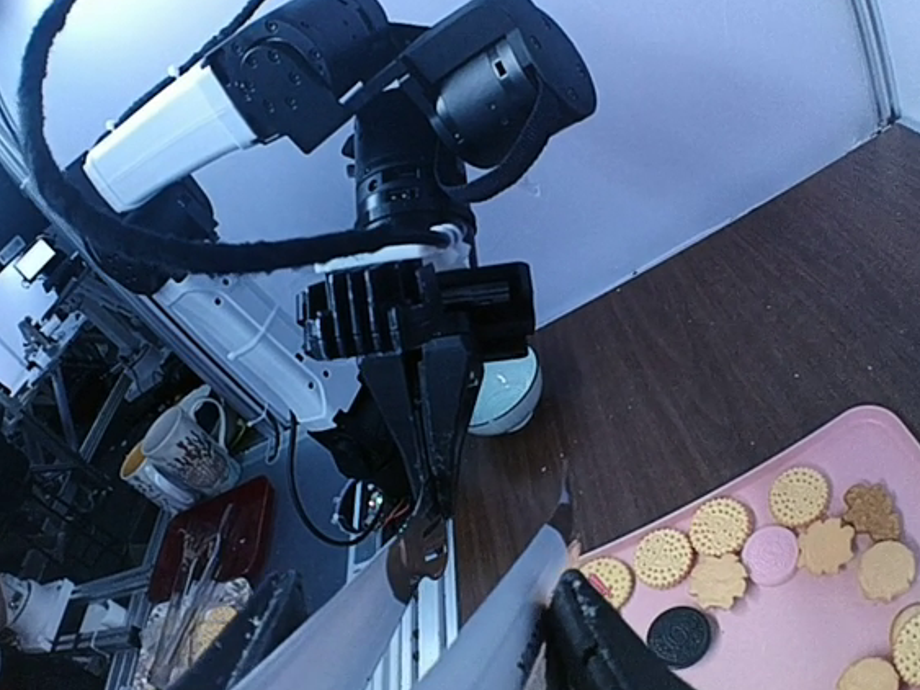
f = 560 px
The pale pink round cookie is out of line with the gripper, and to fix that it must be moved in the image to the left.
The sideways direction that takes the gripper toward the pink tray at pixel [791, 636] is right.
